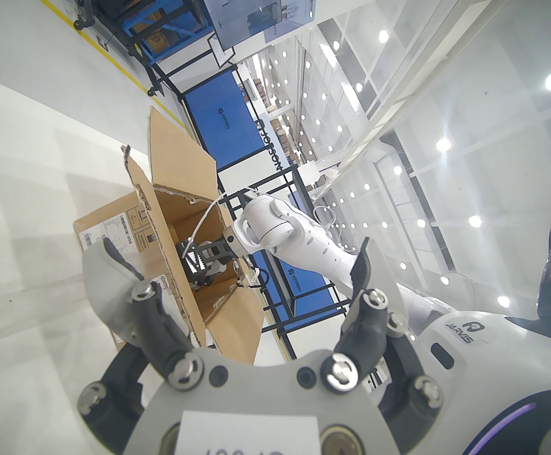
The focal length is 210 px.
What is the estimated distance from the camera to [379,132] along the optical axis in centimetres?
459.4

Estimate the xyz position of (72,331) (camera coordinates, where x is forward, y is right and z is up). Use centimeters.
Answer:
(26.7, -26.5, -13.9)

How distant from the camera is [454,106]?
3.301 m

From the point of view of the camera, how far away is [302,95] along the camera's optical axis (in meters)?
5.277

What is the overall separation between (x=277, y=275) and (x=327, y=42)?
5.229 metres

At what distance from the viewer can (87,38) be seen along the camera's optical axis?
156.6 cm

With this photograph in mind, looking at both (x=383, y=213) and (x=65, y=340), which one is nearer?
(x=65, y=340)

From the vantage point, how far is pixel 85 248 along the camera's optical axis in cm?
32.8

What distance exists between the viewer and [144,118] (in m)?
2.097

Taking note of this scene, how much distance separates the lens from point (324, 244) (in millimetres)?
422

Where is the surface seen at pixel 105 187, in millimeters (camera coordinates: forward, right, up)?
(425, -336, 93)

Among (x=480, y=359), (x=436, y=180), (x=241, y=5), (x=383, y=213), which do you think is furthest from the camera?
(x=383, y=213)

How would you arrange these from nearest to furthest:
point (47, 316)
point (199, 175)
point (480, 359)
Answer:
point (47, 316), point (480, 359), point (199, 175)

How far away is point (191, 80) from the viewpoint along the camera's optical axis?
10.836 feet

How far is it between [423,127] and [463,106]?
84.6cm

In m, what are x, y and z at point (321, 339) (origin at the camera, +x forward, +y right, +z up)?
(3.204, 0.914, -1.706)

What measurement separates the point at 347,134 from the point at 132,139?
5061 mm

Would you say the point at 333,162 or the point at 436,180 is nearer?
the point at 436,180

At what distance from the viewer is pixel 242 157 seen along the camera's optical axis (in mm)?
3364

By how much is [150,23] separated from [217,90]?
127.4 cm

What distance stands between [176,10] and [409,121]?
4604 mm

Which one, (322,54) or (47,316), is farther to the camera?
(322,54)

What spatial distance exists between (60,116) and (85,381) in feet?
1.539
